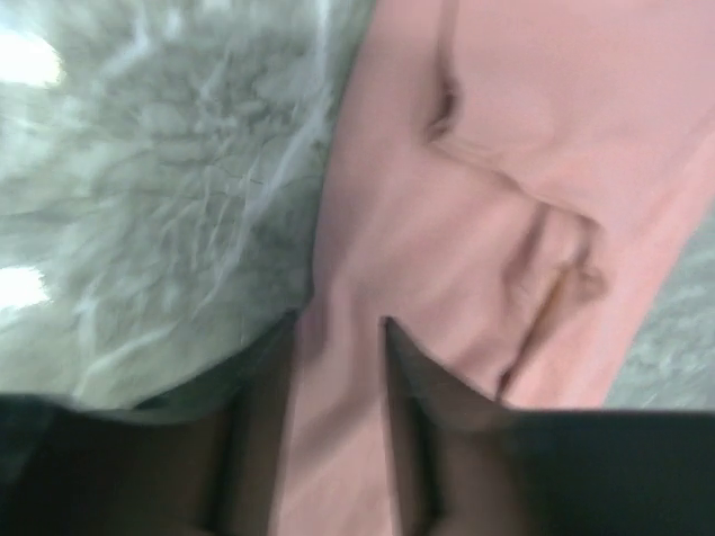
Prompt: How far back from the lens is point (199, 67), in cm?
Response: Approximately 12.8 centimeters

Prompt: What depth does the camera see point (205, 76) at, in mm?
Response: Approximately 129 millimeters

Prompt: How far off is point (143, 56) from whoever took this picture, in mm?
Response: Approximately 123 millimeters

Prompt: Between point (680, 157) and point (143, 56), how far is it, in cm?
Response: Approximately 24.9 centimeters

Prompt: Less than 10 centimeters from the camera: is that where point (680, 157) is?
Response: No

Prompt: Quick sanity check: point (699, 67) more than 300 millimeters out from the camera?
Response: No

